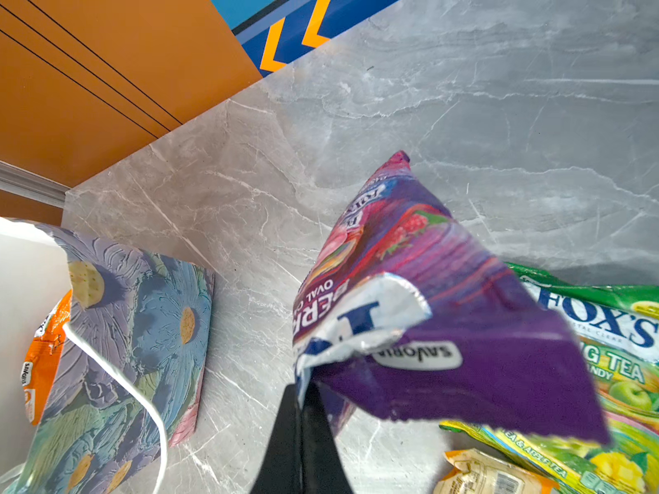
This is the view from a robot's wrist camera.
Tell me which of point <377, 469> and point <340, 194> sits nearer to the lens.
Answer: point <377, 469>
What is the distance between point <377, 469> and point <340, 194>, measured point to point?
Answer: 11.3 inches
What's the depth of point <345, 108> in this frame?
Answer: 15.6 inches
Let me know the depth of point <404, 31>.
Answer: 15.4 inches
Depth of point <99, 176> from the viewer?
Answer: 23.2 inches
